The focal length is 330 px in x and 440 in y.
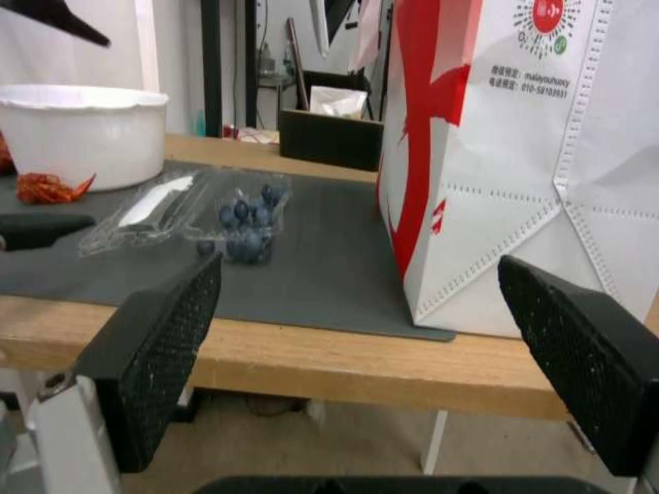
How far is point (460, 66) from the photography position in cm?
20.8

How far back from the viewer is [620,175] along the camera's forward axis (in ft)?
0.725

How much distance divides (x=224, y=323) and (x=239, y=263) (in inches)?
3.41

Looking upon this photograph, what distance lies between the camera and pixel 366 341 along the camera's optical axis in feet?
0.813

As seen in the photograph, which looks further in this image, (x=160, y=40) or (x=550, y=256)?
(x=160, y=40)

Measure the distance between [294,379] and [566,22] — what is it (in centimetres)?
23.8

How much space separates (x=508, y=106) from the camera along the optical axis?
0.697ft

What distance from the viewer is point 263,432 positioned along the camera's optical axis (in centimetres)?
114.2

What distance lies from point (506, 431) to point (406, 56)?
127.9cm

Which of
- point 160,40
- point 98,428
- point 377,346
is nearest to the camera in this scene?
point 98,428

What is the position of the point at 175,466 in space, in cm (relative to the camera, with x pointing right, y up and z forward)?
(-46.8, -49.6, 101.9)

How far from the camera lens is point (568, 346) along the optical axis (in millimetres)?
85

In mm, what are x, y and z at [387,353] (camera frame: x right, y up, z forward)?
(42, -55, 237)

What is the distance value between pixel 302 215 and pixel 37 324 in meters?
0.295

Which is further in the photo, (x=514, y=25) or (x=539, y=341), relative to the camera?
(x=514, y=25)

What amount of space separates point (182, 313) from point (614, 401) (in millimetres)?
104

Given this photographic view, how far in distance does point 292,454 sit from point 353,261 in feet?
2.931

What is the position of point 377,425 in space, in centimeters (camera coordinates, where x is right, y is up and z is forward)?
(18.2, -47.9, 121.2)

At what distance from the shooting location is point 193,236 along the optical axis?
0.359m

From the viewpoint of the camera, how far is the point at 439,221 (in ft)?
0.773

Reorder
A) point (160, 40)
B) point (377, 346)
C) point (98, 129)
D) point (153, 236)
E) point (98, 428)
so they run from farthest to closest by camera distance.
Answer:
point (160, 40)
point (98, 129)
point (153, 236)
point (377, 346)
point (98, 428)

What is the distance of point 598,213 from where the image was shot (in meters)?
0.229

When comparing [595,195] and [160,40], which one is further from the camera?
[160,40]
